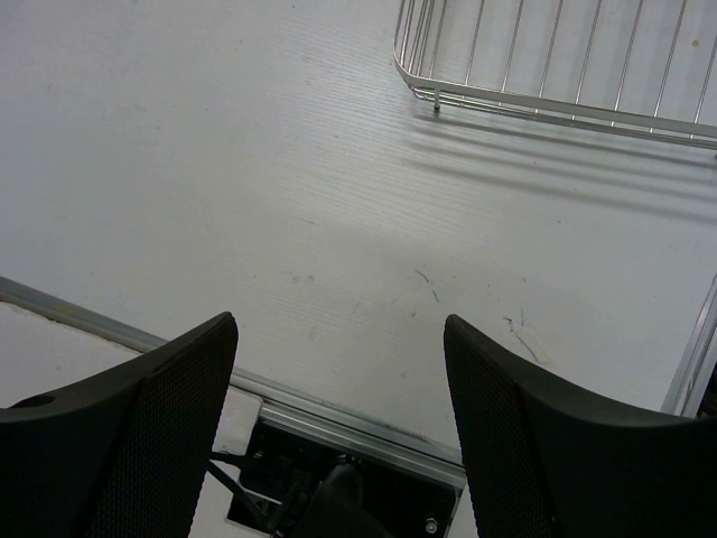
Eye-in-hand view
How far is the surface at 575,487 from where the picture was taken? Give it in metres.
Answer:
0.061
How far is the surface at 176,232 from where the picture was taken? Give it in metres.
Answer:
0.425
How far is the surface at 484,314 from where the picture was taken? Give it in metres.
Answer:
0.390
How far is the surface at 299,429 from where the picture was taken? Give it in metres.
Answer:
0.419
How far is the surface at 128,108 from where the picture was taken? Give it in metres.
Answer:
0.425
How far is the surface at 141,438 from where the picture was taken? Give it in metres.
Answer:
0.085
